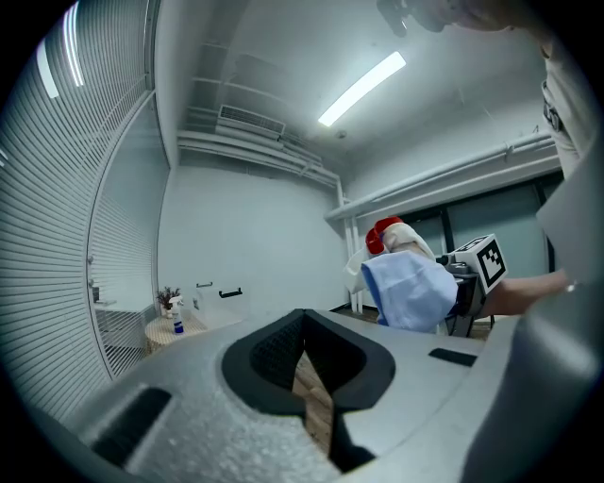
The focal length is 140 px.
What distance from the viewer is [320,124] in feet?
6.163

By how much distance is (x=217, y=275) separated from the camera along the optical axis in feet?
5.348

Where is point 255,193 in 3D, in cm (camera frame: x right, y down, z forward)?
(-72.4, -72.9, 208.3)

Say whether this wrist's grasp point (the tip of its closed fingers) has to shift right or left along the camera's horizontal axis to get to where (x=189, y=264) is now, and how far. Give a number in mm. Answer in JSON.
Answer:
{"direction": "left", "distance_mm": 1382}

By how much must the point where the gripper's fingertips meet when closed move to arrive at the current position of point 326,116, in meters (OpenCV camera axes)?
(0.275, -1.533, 1.251)

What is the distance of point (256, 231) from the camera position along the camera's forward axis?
2.007 meters

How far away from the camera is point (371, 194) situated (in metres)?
2.009

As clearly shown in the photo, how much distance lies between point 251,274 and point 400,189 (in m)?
2.398

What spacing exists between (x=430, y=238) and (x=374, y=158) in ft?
5.443

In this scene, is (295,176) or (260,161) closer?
(260,161)

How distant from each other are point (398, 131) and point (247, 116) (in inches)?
92.97

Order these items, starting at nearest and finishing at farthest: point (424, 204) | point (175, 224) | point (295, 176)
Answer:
point (175, 224) → point (424, 204) → point (295, 176)

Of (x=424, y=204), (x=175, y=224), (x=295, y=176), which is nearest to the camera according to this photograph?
(x=175, y=224)

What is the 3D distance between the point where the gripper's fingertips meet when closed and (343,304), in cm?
298.9

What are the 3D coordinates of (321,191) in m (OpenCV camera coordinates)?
(0.400, -1.024, 2.867)

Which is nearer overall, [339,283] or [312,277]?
[312,277]

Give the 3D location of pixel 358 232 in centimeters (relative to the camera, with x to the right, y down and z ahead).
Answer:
(106.4, -16.0, 260.1)

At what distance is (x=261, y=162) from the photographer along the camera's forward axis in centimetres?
193.8

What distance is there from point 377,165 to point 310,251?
1941 mm

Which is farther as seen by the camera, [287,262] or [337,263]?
[337,263]

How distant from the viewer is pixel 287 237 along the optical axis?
2.271 meters

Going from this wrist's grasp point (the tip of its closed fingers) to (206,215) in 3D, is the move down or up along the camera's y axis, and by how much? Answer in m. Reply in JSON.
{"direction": "up", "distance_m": 0.388}

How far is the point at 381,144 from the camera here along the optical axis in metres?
2.057

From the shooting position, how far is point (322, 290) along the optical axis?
2.477m

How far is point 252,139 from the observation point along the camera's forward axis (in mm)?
1568

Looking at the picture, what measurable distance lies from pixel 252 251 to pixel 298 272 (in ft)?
2.669

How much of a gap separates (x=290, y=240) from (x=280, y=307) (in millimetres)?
1055
